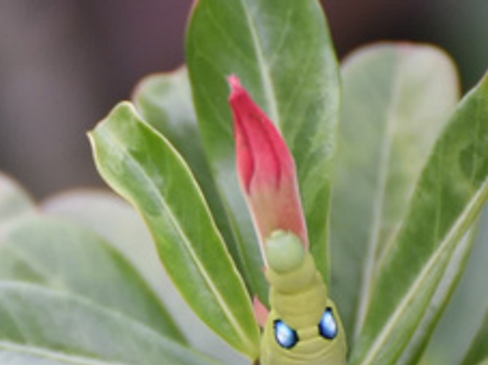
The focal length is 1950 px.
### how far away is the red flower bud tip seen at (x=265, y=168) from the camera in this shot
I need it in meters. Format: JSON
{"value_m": 0.285}

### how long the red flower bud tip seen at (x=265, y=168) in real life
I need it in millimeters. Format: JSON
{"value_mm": 27}

